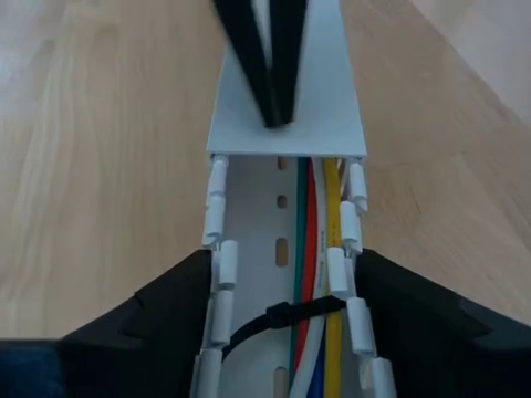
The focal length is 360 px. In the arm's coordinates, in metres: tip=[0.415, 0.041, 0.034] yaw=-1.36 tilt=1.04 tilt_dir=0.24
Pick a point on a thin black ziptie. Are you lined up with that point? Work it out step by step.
Thin black ziptie: pixel (284, 315)
Going straight down, the gripper lands at: (286, 295)
Gap right in the picture ≈ -0.002 m
Gap up in the picture ≈ -0.009 m
Picture right, in the arm's axes = (cos(yaw), sin(yaw)) = (cos(-1.36), sin(-1.36)) = (0.209, -0.978)
Picture up, in the arm's axes = (-sin(yaw), cos(yaw)) = (0.978, 0.209)
Move = gap right × picture right + gap up × picture up = -0.002 × (0.209, -0.978) + (-0.009) × (0.978, 0.209) = (-0.009, 0.000) m
New position = tip + move = (0.415, 0.041) + (-0.009, 0.000) = (0.406, 0.041) m
Distance to move = √((-0.009)² + 0.000²) = 0.009 m
Lined up (within 0.02 m)? 0.009 < 0.02, so yes
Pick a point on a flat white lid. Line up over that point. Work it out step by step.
Flat white lid: pixel (326, 105)
Going straight down, the gripper lands at: (286, 295)
Gap right in the picture ≈ 0.017 m
Gap up in the picture ≈ 0.054 m
Picture right, in the arm's axes = (cos(yaw), sin(yaw)) = (cos(-1.36), sin(-1.36)) = (0.209, -0.978)
Picture up, in the arm's axes = (-sin(yaw), cos(yaw)) = (0.978, 0.209)
Move = gap right × picture right + gap up × picture up = 0.017 × (0.209, -0.978) + 0.054 × (0.978, 0.209) = (0.056, -0.005) m
New position = tip + move = (0.415, 0.041) + (0.056, -0.005) = (0.471, 0.036) m
Distance to move = √(0.056² + (-0.005)²) = 0.056 m
Lined up already (within 0.02 m)? 0.056 ≥ 0.02, so no
